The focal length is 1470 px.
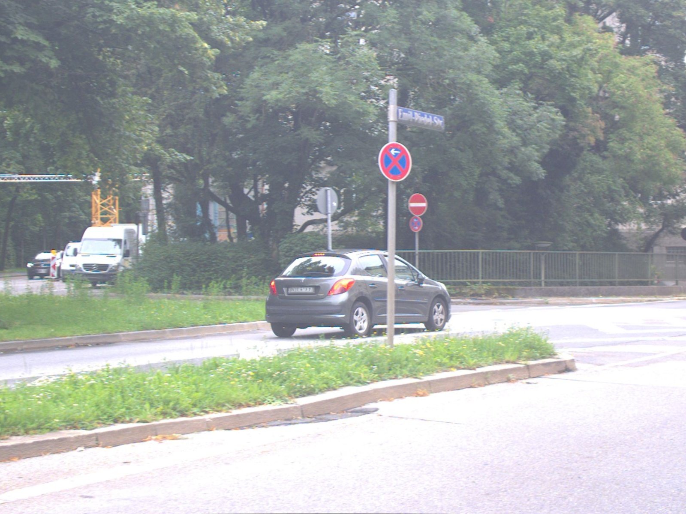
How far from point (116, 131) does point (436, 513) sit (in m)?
18.5

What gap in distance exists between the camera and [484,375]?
15.3 meters

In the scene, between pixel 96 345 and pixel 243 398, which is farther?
pixel 96 345

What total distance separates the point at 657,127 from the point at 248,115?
1341 centimetres

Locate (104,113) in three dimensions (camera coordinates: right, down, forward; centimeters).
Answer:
(-424, -253, 2605)

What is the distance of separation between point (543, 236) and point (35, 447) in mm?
41974

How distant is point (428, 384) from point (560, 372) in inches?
112

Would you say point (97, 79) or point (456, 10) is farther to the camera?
point (456, 10)

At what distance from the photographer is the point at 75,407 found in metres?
10.8

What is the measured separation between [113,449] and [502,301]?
97.9 ft

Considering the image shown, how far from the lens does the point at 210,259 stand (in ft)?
142

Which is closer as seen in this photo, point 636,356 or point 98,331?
point 636,356

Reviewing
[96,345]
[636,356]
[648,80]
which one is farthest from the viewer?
[648,80]

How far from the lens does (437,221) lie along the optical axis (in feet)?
152

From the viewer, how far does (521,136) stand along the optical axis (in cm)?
3920

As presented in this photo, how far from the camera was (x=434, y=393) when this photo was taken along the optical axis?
46.7ft

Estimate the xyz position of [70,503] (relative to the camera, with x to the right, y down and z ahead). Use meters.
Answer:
(-1.57, 1.42, 8.45)

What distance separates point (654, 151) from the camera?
46155 mm

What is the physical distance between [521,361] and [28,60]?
33.9 ft

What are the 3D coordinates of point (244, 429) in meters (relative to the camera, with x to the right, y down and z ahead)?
(-0.79, 1.37, 11.77)

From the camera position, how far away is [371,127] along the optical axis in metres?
36.2

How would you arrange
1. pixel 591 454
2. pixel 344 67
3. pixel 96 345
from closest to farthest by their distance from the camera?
pixel 591 454 → pixel 96 345 → pixel 344 67

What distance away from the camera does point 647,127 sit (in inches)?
1829
